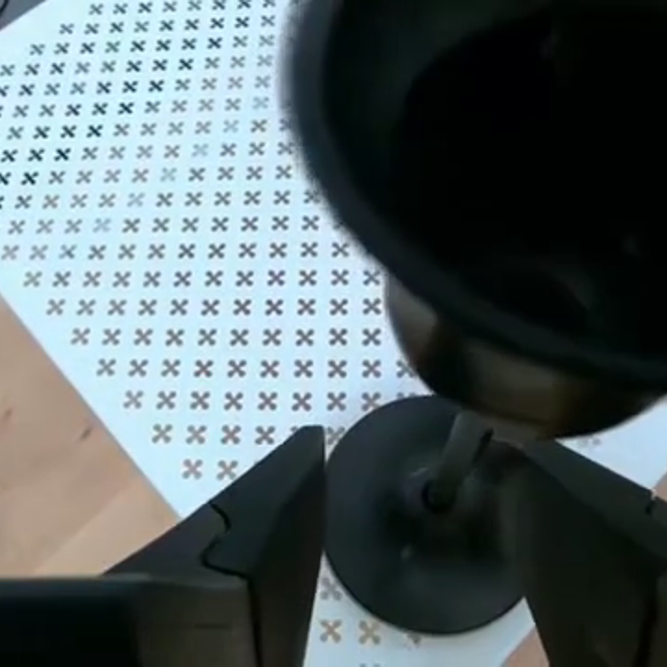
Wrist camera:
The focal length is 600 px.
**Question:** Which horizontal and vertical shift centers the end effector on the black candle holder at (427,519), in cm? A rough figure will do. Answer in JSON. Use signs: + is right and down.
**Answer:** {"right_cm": 1, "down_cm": 5}

